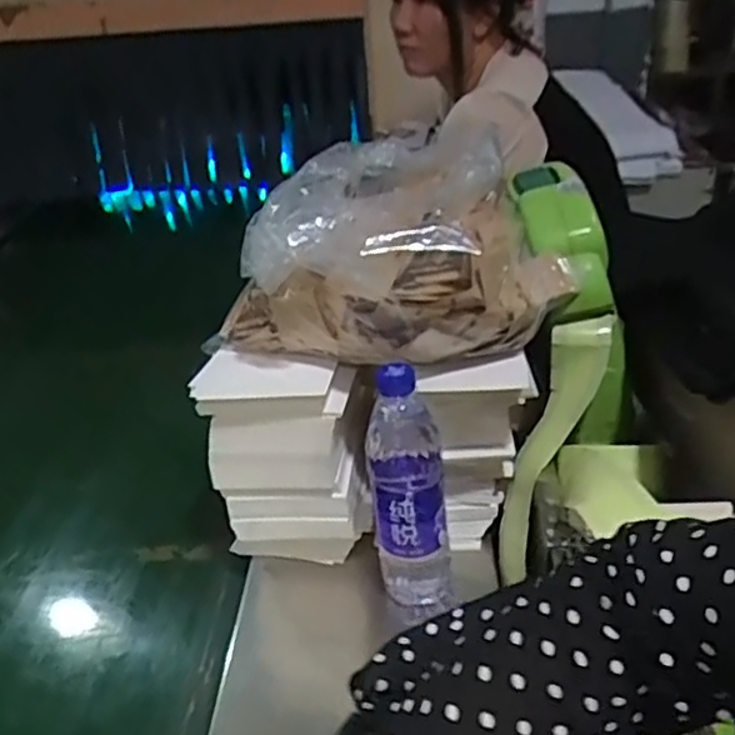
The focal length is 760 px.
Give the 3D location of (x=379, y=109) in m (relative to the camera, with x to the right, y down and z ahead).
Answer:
(0.034, -0.747, 2.197)

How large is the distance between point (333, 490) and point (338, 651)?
182 millimetres

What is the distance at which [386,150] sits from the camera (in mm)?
777

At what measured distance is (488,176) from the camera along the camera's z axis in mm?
663

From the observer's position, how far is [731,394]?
0.517m

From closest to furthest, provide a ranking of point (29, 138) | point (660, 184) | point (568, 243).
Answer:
point (568, 243), point (660, 184), point (29, 138)

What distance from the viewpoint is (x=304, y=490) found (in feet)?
2.241

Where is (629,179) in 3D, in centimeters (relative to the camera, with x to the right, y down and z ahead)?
(53.7, -38.6, 155.7)

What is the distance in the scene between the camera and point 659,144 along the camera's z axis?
62.78 inches

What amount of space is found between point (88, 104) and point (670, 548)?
1.804 m

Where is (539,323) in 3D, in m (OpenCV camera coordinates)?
(0.152, -0.039, 0.670)

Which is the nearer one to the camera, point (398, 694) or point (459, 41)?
point (398, 694)

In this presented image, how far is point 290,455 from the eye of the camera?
0.666 meters

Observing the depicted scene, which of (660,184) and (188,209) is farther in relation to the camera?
(188,209)

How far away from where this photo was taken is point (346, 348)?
2.082ft

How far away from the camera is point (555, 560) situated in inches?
23.96

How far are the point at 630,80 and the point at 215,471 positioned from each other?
1745mm

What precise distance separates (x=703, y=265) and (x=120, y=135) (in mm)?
1501

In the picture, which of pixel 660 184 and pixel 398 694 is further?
pixel 660 184

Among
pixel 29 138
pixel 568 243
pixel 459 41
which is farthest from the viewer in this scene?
pixel 29 138

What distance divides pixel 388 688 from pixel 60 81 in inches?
70.73

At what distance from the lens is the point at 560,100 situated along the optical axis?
117.9 centimetres

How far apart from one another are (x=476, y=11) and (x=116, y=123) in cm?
100.8
